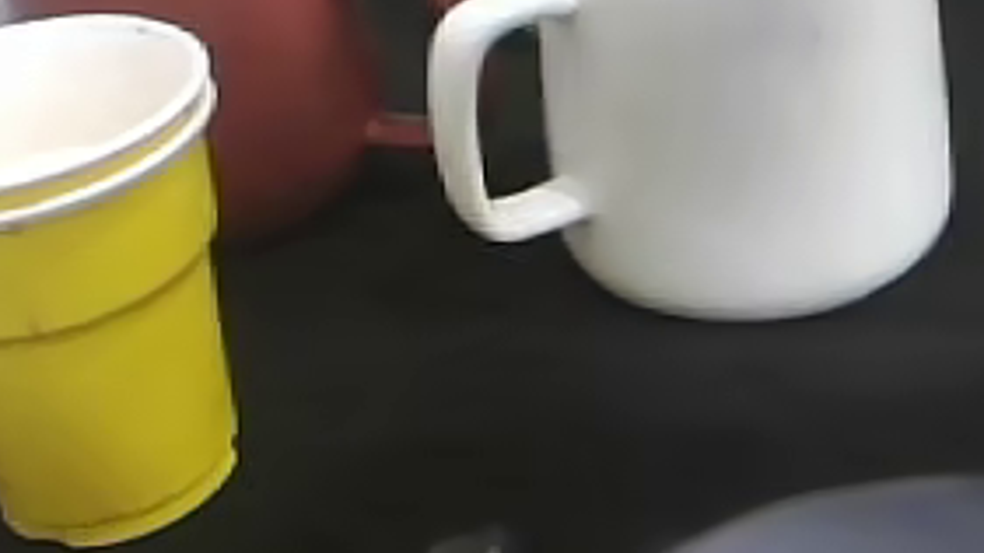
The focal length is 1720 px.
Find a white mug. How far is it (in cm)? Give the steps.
Location: (737, 47)
Edges: (432, 70), (940, 70)
Apparent size = 940 − 432 = 508 px
Physical size ≈ 10.7 cm
Depth = focal length × physical size ÷ apparent size = 1720 × 10.7 ÷ 508 = 36.2 cm
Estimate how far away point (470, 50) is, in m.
0.34
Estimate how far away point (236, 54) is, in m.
0.40
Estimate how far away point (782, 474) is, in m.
0.31
